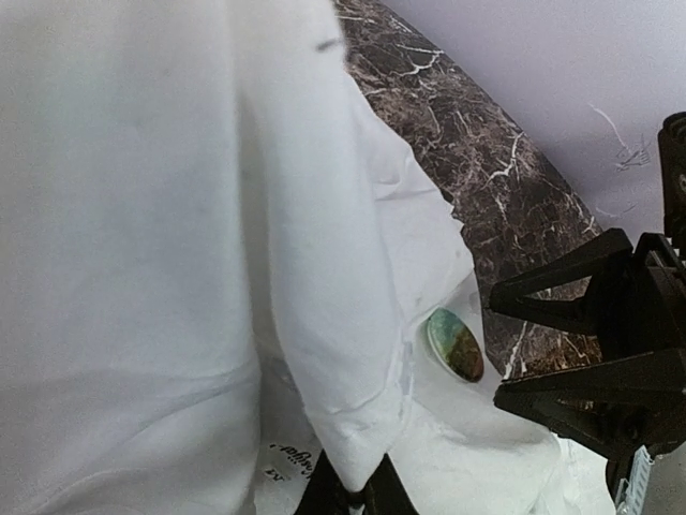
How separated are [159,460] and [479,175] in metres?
0.35

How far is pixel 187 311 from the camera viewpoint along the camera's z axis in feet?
0.39

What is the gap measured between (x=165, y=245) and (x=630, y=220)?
2.134 feet

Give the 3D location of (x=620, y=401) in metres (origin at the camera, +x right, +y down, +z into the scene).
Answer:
(0.107, 0.055, 0.102)

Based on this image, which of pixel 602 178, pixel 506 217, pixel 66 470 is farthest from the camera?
pixel 602 178

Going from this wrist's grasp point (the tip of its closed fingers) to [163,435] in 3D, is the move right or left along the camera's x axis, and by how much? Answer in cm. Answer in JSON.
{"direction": "left", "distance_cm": 5.7}

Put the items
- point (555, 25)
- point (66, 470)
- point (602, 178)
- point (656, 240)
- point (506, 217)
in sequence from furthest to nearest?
point (602, 178), point (555, 25), point (506, 217), point (656, 240), point (66, 470)

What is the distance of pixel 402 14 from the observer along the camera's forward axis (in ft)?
1.79

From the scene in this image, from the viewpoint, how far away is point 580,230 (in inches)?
16.22

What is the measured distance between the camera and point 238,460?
0.10 m

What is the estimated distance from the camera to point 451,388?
0.508 ft

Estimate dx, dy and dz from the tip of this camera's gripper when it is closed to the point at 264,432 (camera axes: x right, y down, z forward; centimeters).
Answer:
(-2.7, 0.5, 1.9)

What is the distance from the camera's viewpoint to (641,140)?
1.314 ft

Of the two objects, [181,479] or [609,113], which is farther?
[609,113]

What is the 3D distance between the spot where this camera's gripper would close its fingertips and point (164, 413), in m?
0.06

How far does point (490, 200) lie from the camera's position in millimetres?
332

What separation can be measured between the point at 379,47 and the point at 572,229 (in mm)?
330

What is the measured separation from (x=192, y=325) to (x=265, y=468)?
54 mm

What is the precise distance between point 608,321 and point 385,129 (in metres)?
0.17

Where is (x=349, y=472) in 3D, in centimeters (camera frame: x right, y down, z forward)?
(0.3, 4.7, 7.0)

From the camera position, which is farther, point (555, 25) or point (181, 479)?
point (555, 25)

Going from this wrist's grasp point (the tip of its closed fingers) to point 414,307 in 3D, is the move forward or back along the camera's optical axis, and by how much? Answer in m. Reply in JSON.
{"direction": "forward", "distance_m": 0.068}

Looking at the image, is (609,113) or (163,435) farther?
(609,113)

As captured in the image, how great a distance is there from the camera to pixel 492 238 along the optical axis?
301 mm

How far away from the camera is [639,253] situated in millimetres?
146

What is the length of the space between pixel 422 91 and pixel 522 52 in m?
0.24

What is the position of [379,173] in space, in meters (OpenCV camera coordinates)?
(0.021, -0.040, 0.173)
